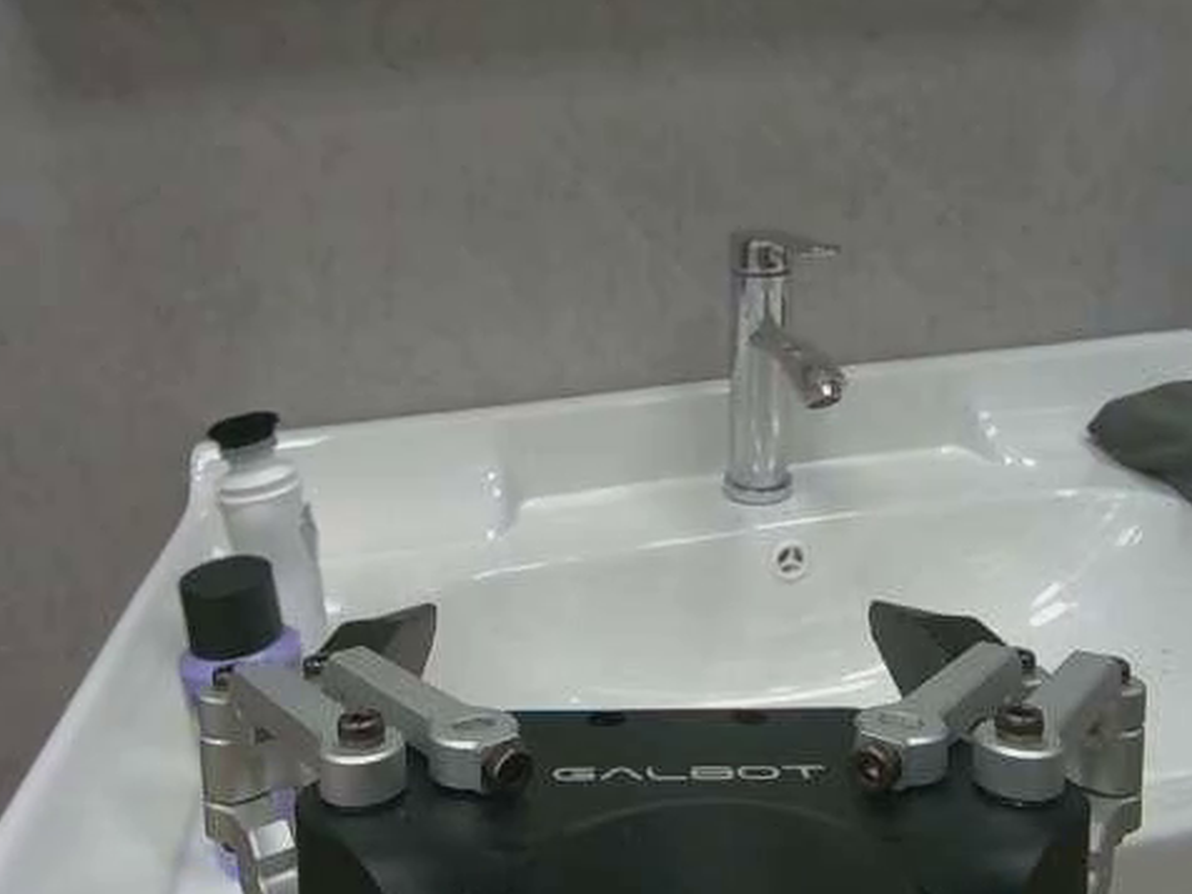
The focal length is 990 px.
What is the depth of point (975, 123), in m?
0.74
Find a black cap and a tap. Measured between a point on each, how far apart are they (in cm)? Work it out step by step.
Black cap: at (231, 597), depth ≈ 34.3 cm
Tap: at (755, 459), depth ≈ 69.2 cm
Offset across the image ≈ 23.6 cm
Depth offset = 69.2 - 34.3 = 34.9 cm
Distance = √(offset across the image² + depth offset²) = √(23.6² + 34.9²) = 42.1 cm
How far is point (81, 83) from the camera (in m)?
0.62
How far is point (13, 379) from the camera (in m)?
0.66
